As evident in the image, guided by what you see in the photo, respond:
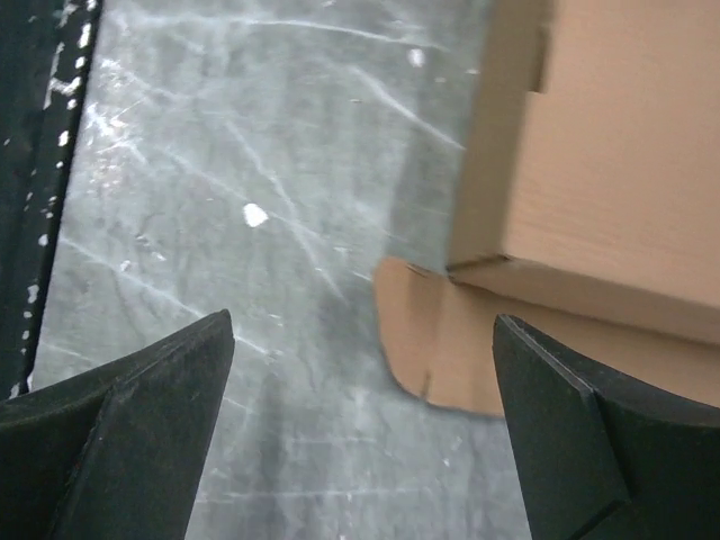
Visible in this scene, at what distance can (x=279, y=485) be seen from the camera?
0.208 metres

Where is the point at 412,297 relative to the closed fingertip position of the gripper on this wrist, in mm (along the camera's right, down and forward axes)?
(23, -6, 71)

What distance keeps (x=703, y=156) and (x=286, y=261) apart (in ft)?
0.573

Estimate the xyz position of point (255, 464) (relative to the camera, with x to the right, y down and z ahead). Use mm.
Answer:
(-43, 81, 206)

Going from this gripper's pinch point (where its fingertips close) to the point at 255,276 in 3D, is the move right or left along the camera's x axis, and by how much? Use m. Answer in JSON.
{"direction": "left", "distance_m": 0.045}

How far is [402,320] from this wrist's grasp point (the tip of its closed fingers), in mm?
72

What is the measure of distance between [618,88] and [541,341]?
0.120 metres

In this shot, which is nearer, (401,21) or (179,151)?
(179,151)

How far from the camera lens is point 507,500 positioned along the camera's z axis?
0.229 m

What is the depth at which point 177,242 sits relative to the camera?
20.4 cm

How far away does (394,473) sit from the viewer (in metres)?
0.218

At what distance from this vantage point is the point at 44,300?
0.631 ft

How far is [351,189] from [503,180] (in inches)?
2.81

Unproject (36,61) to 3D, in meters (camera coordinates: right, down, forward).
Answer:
(-0.127, -0.082, 0.195)

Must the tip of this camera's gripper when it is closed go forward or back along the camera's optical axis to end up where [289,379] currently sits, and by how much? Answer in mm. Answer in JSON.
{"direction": "forward", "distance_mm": 61}

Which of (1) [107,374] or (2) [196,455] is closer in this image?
(1) [107,374]

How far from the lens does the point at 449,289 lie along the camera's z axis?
226 mm

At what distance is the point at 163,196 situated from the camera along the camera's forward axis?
0.667 feet

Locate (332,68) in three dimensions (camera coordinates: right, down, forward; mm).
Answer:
(-12, -91, 220)

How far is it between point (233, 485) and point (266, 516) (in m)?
0.019

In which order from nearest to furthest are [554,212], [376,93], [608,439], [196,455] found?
1. [608,439]
2. [196,455]
3. [554,212]
4. [376,93]

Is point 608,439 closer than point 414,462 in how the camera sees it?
Yes

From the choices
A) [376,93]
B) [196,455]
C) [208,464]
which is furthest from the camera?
[376,93]

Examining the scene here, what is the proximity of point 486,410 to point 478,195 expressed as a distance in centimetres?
10.1

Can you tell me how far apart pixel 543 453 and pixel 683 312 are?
0.135m

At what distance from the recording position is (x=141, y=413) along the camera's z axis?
9.7 centimetres

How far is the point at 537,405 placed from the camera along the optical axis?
10.7 centimetres
